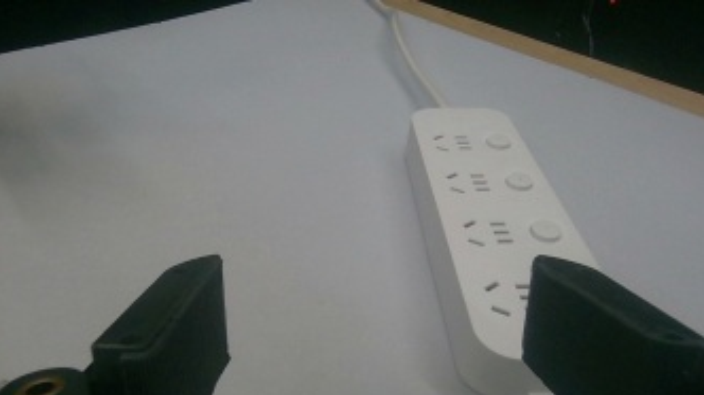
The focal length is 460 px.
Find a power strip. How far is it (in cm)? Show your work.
Pixel: (497, 221)
Endpoints: (436, 280), (585, 244)
Apparent span = √((585 - 436)² + (280 - 244)²) = 153 px
Actual span ≈ 7.2 cm
Distance = focal length · actual span / apparent span = 460 · 7.2 / 153 = 21.6 cm
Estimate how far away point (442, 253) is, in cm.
23.1
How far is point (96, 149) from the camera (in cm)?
33.8
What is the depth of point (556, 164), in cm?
32.2
